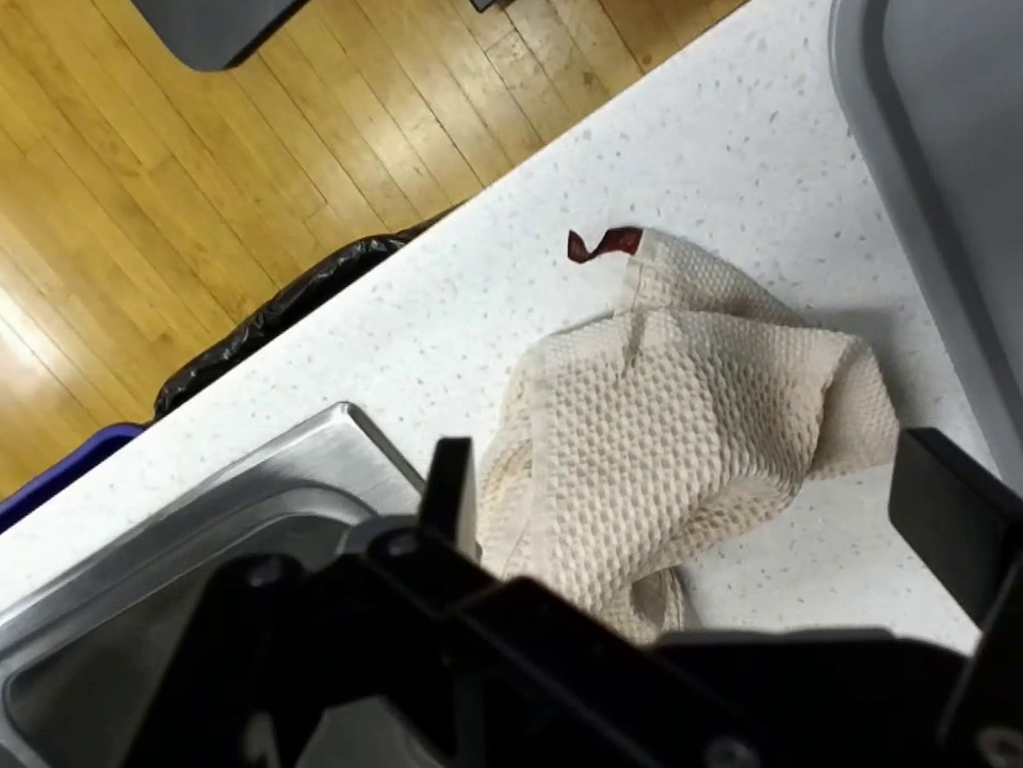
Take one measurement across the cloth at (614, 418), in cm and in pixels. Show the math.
Real size ~ 13.0 cm
Endpoints: (513, 369), (789, 504)
Apparent size = sqrt((789 - 513)**2 + (504 - 369)**2) = 307 px
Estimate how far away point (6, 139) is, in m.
1.335
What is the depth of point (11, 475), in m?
1.652
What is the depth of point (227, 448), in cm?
41.2
